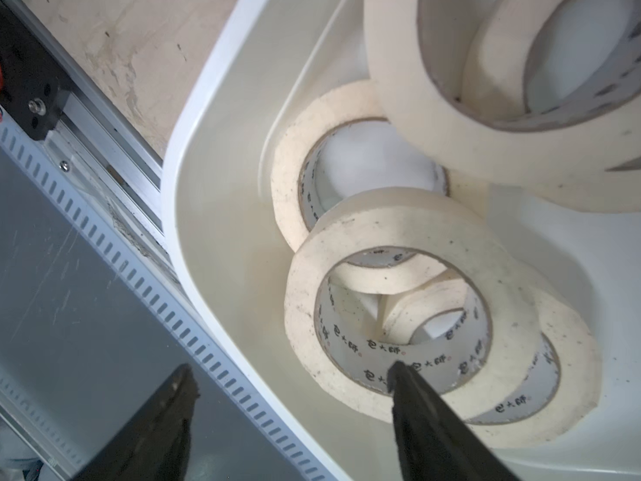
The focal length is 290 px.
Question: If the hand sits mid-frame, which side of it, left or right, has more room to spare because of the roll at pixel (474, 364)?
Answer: left

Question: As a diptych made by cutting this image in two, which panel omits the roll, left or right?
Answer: left

